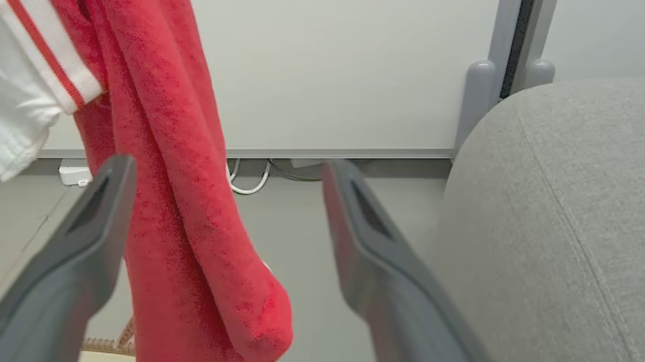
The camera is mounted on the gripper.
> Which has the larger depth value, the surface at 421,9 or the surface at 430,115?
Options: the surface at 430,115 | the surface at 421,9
the surface at 430,115
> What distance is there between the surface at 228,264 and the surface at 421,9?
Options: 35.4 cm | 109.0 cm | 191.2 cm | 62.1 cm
62.1 cm
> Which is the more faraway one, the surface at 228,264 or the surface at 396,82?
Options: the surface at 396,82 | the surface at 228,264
the surface at 396,82
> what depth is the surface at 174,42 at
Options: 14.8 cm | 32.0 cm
14.8 cm
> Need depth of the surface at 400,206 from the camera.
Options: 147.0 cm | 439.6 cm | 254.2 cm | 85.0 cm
85.0 cm
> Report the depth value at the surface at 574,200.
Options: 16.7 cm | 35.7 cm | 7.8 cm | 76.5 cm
35.7 cm
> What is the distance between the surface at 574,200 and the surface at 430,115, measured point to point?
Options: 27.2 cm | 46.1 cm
46.1 cm
